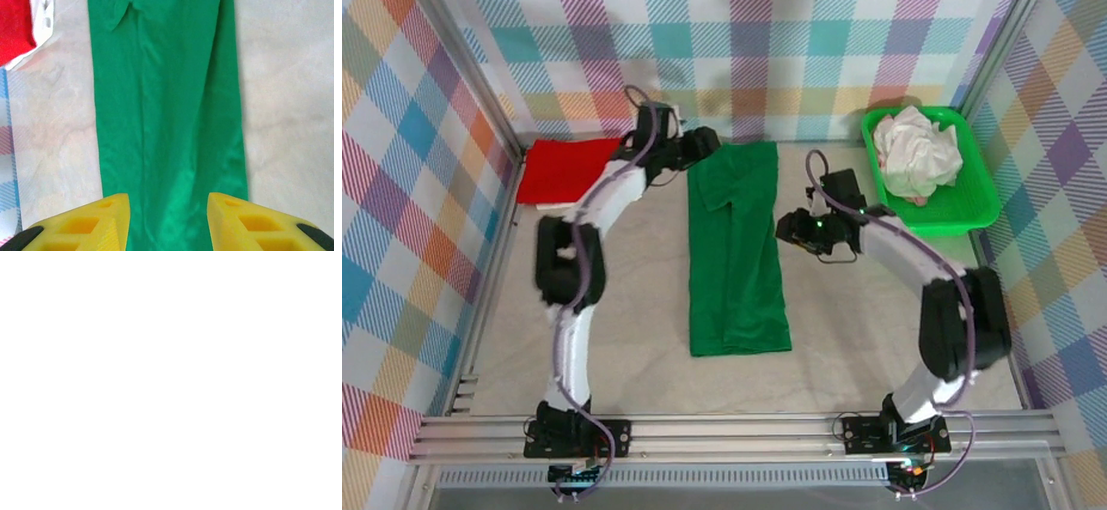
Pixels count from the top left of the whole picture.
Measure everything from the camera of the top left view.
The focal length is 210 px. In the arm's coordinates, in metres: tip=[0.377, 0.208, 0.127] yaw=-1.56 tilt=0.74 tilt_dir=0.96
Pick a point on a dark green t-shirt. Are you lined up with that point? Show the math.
Dark green t-shirt: at (167, 104)
Spot straight below the gripper: (242, 159)
Gap right in the picture ~ -0.080 m
Gap up in the picture ~ 0.052 m
Picture right, in the arm's axes = (cos(yaw), sin(yaw)) = (cos(-1.56), sin(-1.56)) = (0.011, -1.000)
Picture up, in the arm's axes = (-sin(yaw), cos(yaw)) = (1.000, 0.011)
Move = gap right * picture right + gap up * picture up = -0.080 * (0.011, -1.000) + 0.052 * (1.000, 0.011) = (0.051, 0.081) m
New position = tip + move = (0.377, 0.208) + (0.051, 0.081) = (0.428, 0.289) m
Length of the move = sqrt(0.051**2 + 0.081**2) = 0.096 m
Lined up (within 0.02 m)? 0.096 >= 0.02, so no
